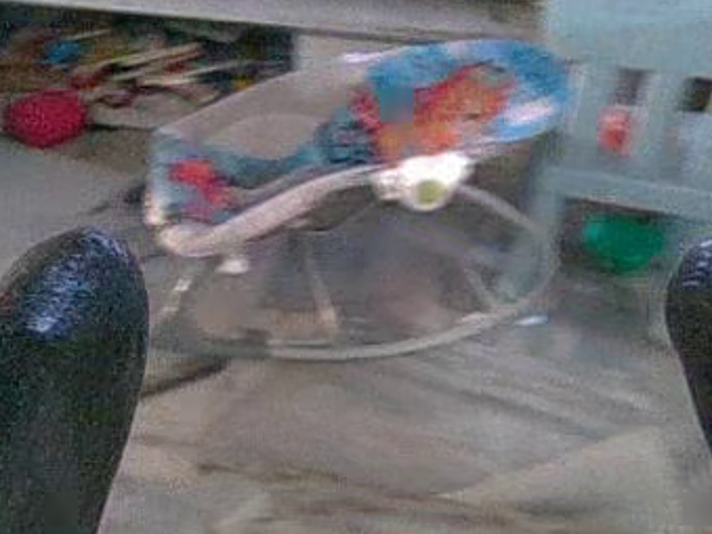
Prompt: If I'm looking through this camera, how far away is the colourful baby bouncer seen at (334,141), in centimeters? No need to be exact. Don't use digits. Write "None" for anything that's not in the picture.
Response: one hundred thirty-five centimetres

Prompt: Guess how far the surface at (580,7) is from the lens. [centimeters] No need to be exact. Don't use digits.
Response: one hundred three centimetres

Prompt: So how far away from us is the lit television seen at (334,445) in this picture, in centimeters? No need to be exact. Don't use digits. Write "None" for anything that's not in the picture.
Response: None

